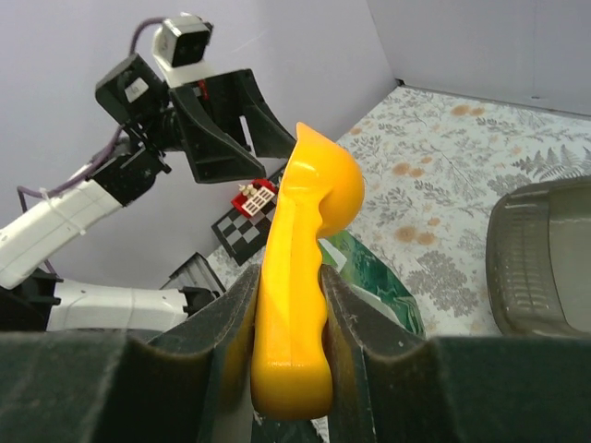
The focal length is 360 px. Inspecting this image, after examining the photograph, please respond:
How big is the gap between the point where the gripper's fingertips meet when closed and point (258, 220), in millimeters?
716

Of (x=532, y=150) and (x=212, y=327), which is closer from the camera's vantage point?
(x=212, y=327)

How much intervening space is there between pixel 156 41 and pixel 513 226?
50.0 centimetres

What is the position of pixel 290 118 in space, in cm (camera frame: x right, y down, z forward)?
(-1.4, -27.3, 92.6)

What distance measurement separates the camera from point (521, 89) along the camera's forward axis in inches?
29.20

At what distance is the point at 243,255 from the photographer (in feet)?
2.739

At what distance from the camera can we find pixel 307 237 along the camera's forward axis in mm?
147

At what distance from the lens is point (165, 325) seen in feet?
1.954

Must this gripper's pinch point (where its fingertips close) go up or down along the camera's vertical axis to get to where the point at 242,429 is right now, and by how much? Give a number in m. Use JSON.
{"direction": "down", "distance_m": 0.030}

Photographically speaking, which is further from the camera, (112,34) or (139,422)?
(112,34)

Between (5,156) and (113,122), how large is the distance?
195mm

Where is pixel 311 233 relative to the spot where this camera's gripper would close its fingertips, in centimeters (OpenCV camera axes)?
(0.8, -1.6, 0.2)

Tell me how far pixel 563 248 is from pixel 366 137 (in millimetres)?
526

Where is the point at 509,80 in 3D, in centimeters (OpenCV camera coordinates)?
(44.6, -30.2, 74.9)

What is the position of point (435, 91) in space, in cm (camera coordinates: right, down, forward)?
(35.7, -34.2, 92.3)

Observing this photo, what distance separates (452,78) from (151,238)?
820mm

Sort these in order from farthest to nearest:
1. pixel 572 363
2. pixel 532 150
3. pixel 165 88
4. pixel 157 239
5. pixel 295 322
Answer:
pixel 157 239
pixel 532 150
pixel 165 88
pixel 295 322
pixel 572 363

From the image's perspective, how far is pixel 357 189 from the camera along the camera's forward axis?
0.199 m

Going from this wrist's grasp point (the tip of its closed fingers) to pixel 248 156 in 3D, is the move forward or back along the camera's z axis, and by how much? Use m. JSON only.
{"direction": "forward", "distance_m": 0.197}

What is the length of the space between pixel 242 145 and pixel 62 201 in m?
0.227

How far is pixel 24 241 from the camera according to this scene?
43.6cm

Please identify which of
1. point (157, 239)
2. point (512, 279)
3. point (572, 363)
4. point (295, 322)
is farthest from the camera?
point (157, 239)

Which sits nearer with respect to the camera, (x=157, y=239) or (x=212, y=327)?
(x=212, y=327)

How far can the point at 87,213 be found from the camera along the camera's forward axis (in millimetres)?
449

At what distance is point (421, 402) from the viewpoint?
3.9 cm

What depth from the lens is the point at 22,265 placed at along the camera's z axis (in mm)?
446

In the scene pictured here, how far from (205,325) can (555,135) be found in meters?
0.777
